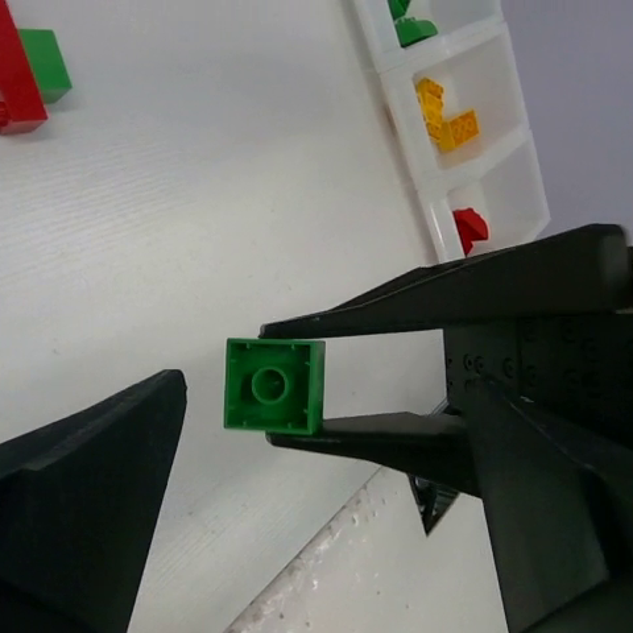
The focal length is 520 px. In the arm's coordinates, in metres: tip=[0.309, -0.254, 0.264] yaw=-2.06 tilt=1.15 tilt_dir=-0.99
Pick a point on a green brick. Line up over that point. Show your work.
Green brick: at (274, 385)
Going straight down, the gripper lands at: (223, 376)
Error right in the picture ≈ 0.014 m
Error up in the picture ≈ -0.004 m
Picture right, in the arm's axes = (cos(yaw), sin(yaw)) = (cos(-2.06), sin(-2.06)) = (-0.470, -0.883)
Picture up, in the arm's axes = (-sin(yaw), cos(yaw)) = (0.883, -0.470)
Move = error right × picture right + error up × picture up = 0.014 × (-0.470, -0.883) + (-0.004) × (0.883, -0.470) = (-0.010, -0.010) m
Target = tip + move = (0.309, -0.254) + (-0.010, -0.010) = (0.299, -0.264) m
Distance to move = √((-0.010)² + (-0.010)²) = 0.014 m
Already lined up (within 0.02 m)? 0.014 < 0.02, so yes
